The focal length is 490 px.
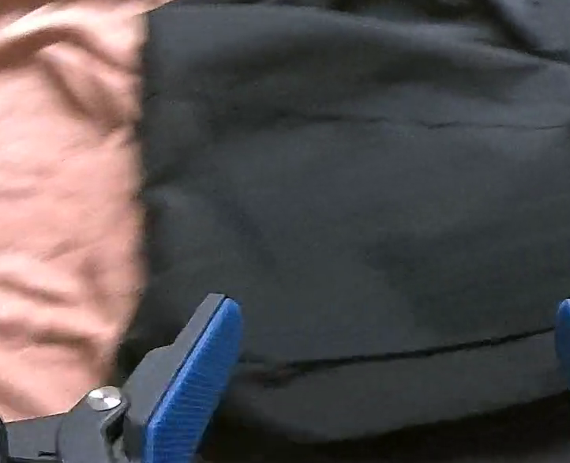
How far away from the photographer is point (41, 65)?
289mm

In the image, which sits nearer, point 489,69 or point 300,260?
point 300,260

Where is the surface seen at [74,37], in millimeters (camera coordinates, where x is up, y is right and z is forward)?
(123, -150, 291)

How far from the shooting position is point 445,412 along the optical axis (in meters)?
0.196

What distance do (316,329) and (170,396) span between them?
12.7 cm

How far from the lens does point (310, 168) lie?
242mm

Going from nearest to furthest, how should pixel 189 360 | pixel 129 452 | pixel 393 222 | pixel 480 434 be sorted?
pixel 129 452 < pixel 189 360 < pixel 480 434 < pixel 393 222

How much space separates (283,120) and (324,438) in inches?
6.23

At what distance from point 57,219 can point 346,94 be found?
17.7cm

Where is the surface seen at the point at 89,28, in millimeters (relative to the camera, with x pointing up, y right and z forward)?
(130, -140, 294)

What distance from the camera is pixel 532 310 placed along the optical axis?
21.3 centimetres

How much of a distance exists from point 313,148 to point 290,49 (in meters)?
0.063

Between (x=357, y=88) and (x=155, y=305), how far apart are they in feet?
0.516

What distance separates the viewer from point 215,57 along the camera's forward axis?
0.258 m

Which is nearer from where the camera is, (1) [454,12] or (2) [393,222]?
(2) [393,222]

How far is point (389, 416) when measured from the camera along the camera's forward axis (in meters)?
0.197

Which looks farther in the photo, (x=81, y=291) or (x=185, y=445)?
(x=81, y=291)

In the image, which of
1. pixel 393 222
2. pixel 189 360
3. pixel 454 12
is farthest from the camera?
pixel 454 12

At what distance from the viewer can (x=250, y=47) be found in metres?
0.261

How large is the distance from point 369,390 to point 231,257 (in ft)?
0.272

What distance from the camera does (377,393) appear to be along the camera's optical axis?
200 mm

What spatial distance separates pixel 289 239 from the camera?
0.226 m

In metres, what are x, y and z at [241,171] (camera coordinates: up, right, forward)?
(0.029, -0.022, 0.239)
